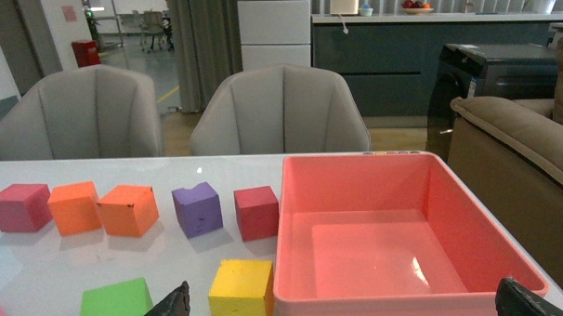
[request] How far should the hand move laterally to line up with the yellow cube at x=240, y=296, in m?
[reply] 0.068 meters left.
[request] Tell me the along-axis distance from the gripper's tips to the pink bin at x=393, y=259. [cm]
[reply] Roughly 34.4 centimeters.
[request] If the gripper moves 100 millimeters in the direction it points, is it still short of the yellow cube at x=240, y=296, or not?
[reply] Yes.
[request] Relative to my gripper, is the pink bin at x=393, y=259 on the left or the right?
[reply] Right.
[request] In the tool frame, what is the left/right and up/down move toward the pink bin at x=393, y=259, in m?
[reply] 0.127 meters right; 0.258 meters down.
